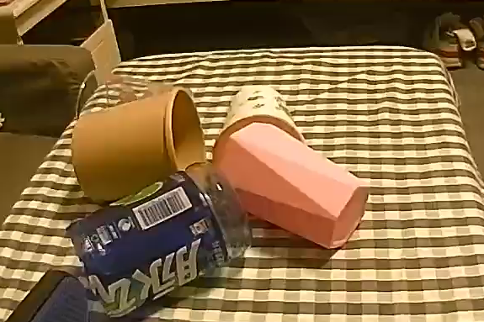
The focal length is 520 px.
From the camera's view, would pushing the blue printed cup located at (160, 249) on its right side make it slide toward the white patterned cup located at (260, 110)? No.
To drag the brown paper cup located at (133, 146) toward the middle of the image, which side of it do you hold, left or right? Right.
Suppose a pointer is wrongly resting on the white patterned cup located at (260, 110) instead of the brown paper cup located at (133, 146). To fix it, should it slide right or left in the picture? Left.
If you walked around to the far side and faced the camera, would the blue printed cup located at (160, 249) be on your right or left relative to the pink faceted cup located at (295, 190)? Right.
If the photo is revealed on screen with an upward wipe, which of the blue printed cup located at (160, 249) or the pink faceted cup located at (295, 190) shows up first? The blue printed cup.
